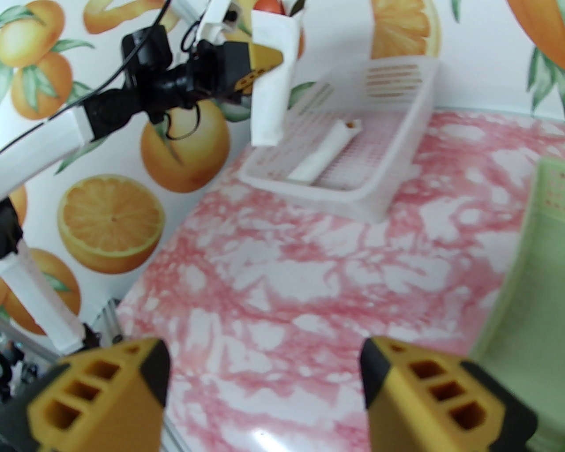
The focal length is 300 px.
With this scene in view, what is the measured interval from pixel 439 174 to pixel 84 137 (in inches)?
19.13

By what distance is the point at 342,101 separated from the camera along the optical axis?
0.600m

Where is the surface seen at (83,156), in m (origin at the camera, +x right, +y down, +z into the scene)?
(-0.456, -0.142, 0.621)

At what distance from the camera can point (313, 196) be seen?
35.6cm

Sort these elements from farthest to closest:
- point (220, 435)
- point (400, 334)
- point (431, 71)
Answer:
point (431, 71)
point (220, 435)
point (400, 334)

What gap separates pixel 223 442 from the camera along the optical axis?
28.9 cm

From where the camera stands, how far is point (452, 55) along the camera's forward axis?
14.56 inches

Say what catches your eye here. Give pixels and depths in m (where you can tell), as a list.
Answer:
- white basket (397, 132)
- paper napkin (271, 83): 0.305 m

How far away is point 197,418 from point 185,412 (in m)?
0.029

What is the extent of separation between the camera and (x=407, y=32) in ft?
1.305

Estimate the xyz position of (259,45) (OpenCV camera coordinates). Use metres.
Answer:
(-0.007, -0.183, 0.283)

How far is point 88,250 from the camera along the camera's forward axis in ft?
2.196

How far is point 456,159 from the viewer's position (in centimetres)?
36.8

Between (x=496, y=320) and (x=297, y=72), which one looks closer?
(x=496, y=320)

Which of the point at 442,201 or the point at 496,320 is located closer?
the point at 496,320

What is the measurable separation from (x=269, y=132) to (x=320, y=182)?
0.721 ft

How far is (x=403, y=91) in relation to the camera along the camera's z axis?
49.1cm

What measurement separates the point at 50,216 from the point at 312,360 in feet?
2.231
